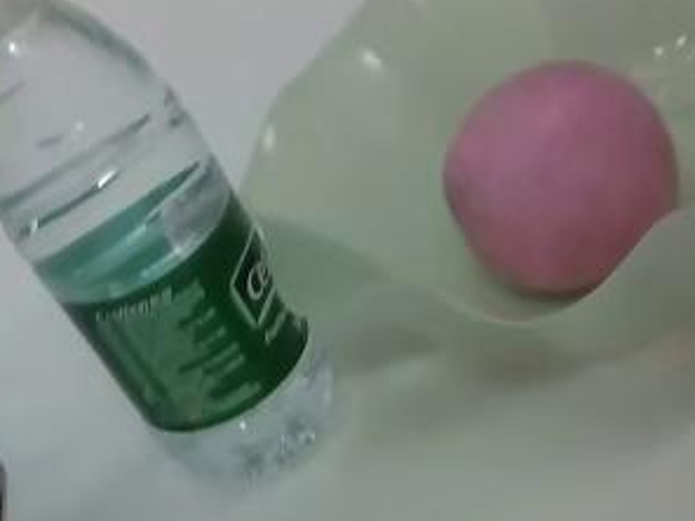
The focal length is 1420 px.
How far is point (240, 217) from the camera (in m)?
0.40
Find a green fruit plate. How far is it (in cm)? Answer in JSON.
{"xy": [426, 10], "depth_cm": 48.5}
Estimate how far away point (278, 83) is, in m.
0.61
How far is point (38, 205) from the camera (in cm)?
37.0
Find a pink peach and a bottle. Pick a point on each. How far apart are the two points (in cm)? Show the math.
Pink peach: pixel (557, 174), depth ~ 38.8 cm
Bottle: pixel (132, 259), depth ~ 37.4 cm
Offset in the image plane ~ 11.7 cm
Depth offset = 38.8 - 37.4 = 1.4 cm
Straight-line distance = sqrt(offset in the image plane**2 + depth offset**2) = sqrt(11.7**2 + 1.4**2) = 11.8 cm
